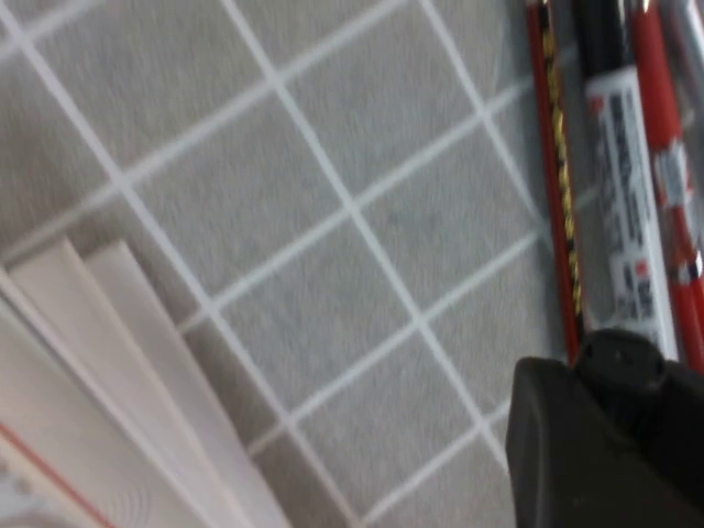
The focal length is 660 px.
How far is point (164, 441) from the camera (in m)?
0.173
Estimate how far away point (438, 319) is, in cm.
19.8
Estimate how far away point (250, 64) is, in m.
0.177
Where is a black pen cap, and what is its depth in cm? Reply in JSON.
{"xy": [600, 19], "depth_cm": 19.0}
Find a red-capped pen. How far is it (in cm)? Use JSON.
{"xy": [678, 219], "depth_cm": 20.8}
